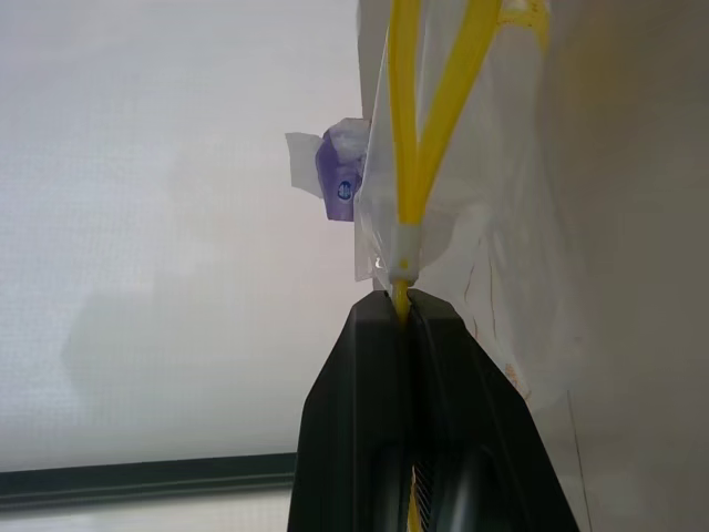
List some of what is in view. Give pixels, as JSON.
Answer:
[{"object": "yellow strip", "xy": [410, 134]}]

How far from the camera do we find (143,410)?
31.35 inches

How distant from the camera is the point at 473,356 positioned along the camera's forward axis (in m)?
0.071

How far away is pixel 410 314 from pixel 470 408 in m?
0.024

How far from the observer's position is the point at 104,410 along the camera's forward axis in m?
0.788

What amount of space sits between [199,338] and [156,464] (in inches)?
9.35

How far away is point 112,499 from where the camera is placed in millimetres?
727

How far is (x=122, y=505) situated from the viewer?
2.370 ft

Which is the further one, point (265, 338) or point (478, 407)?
point (265, 338)

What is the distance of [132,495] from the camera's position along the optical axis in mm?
732

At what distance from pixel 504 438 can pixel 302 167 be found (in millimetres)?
666

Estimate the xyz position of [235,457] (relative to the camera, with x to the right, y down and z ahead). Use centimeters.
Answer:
(-22.3, 35.0, 81.1)

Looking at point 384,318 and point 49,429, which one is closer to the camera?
point 384,318

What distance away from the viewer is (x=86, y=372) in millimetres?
789

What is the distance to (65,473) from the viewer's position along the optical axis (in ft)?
2.494

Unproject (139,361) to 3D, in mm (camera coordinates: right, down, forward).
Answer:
(-400, 171, 804)
